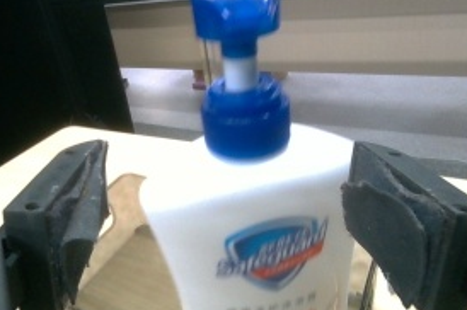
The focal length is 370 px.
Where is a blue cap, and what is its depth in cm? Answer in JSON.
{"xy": [236, 4], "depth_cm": 12.3}
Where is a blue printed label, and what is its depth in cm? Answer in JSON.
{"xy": [271, 247], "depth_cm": 15.9}
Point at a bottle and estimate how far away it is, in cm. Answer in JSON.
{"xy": [241, 201], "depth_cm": 14.7}
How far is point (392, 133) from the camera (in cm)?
165.0
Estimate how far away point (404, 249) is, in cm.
7.8
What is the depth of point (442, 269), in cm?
6.9
